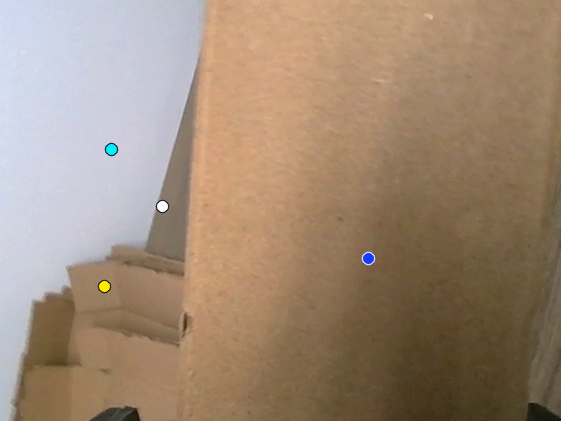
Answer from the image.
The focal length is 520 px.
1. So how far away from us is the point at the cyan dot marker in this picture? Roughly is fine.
63 cm.
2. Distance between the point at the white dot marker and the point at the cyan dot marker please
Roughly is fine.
9 cm.
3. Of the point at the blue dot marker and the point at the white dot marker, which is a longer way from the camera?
The point at the white dot marker.
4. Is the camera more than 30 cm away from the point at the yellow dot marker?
Yes.
